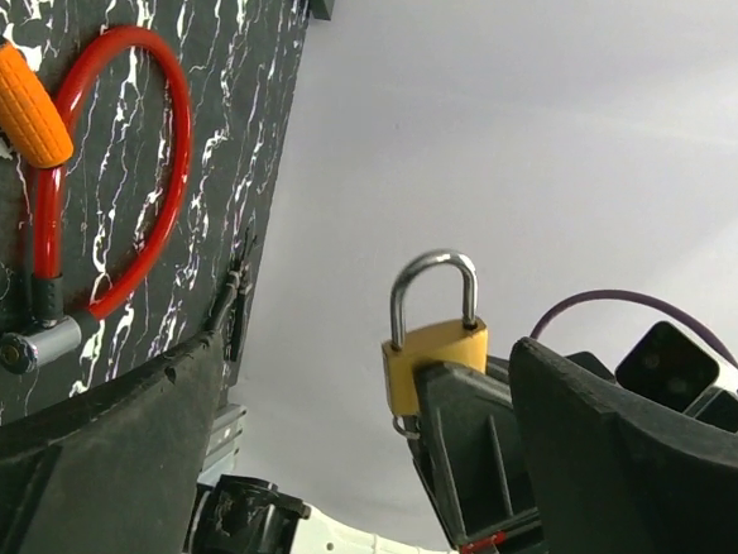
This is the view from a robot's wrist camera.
Question: Pick the nearer of the surface at x=679, y=143 and the surface at x=36, y=152.
(A) the surface at x=679, y=143
(B) the surface at x=36, y=152
Answer: (B) the surface at x=36, y=152

Question: Pick the nearer of the surface at x=583, y=507 and the surface at x=133, y=266.
(A) the surface at x=583, y=507
(B) the surface at x=133, y=266
Answer: (A) the surface at x=583, y=507

Question: Pick the nearer of the surface at x=46, y=536 and the surface at x=396, y=203.
(A) the surface at x=396, y=203
(B) the surface at x=46, y=536
Answer: (B) the surface at x=46, y=536

Question: How far into the scene is the surface at x=44, y=538, counting from the camera?
(A) 7.1 centimeters
(B) 3.2 centimeters
Answer: (A) 7.1 centimeters

Question: The surface at x=36, y=152 to the surface at x=133, y=266, how far?
(A) 28.7 centimeters
(B) 15.4 centimeters
Answer: (B) 15.4 centimeters

Question: How far does the surface at x=44, y=538 sit from the surface at x=583, y=507?
(A) 4.3 centimeters
(B) 17.7 centimeters
(C) 8.7 centimeters
(D) 36.0 centimeters
Answer: (C) 8.7 centimeters

Question: How far is the surface at x=679, y=143 to the surface at x=396, y=203?
(A) 40.5 centimeters
(B) 28.8 centimeters
Answer: (A) 40.5 centimeters

